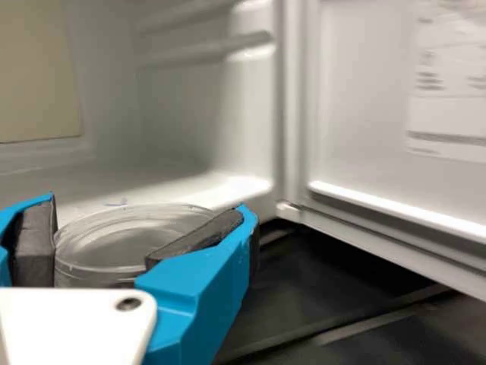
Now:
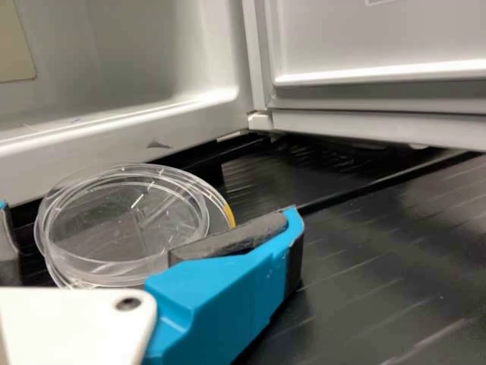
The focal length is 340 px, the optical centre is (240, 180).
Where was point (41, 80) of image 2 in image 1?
[85, 137]
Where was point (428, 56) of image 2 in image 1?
[461, 213]
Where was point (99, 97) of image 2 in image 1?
[135, 154]
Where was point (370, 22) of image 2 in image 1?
[407, 166]
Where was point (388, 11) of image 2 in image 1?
[426, 163]
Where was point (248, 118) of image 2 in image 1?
[277, 205]
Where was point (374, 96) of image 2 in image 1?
[406, 230]
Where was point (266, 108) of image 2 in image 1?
[296, 202]
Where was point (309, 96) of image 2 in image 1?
[341, 207]
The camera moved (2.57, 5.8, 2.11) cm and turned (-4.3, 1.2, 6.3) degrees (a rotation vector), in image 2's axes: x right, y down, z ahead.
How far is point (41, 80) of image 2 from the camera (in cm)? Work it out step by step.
In image 1: (85, 137)
Lens distortion: small
Without the rotation = (85, 137) rotated by (4.3, -1.2, -6.3) degrees = (69, 128)
Parallax in y = 128 - 80 = 48 px
Pixels from centre = 128 - 180 = -52 px
Depth = (focal length * move down - pixels from centre * move ahead) / parallax = (340 * 5.8 - (-52) * 2.11) / 48 = (1972 - (-109.72)) / 48 = 2081.72 / 48 = 43.4 cm
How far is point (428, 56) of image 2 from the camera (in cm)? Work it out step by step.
In image 1: (461, 213)
Lens distortion: small
Without the rotation = (461, 213) rotated by (4.3, -1.2, -6.3) degrees = (451, 164)
Parallax in y = 164 - 56 = 108 px
Pixels from centre = 164 - 180 = -16 px
Depth = (focal length * move down - pixels from centre * move ahead) / parallax = (340 * 5.8 - (-16) * 2.11) / 108 = (1972 - (-33.76)) / 108 = 2005.76 / 108 = 18.6 cm
